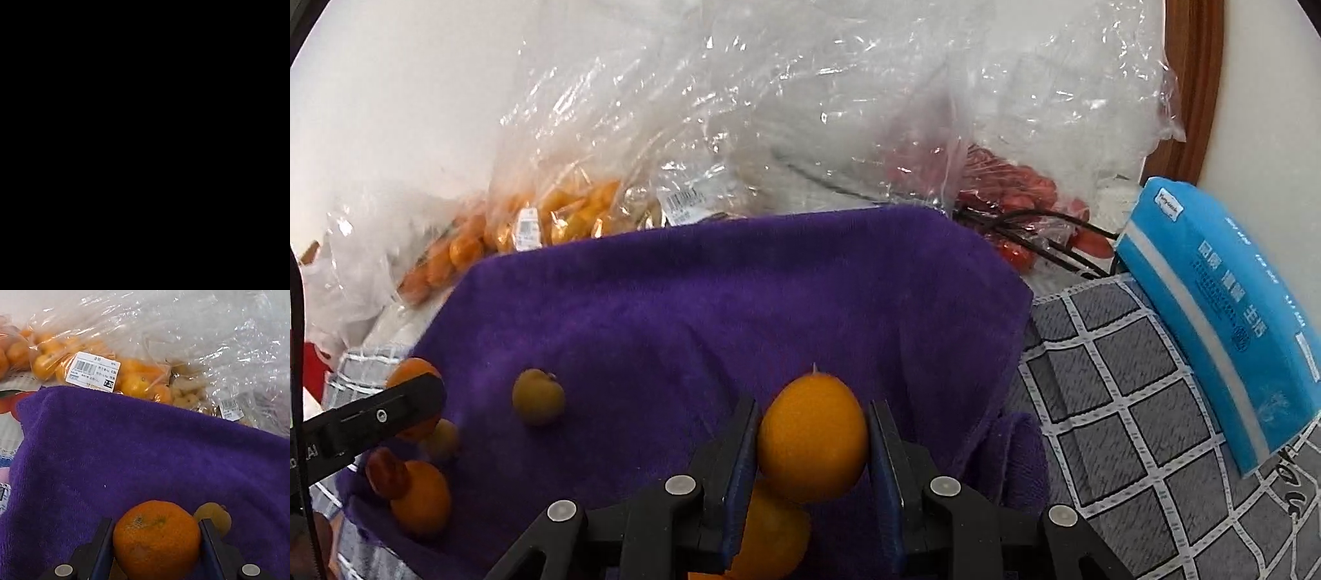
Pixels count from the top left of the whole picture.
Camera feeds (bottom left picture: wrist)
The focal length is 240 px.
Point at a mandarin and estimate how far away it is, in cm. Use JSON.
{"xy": [155, 541], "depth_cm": 9.4}
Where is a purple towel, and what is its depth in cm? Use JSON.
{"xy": [161, 458], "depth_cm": 20.7}
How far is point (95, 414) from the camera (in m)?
0.186
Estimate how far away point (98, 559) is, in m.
0.083
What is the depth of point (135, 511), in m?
0.107
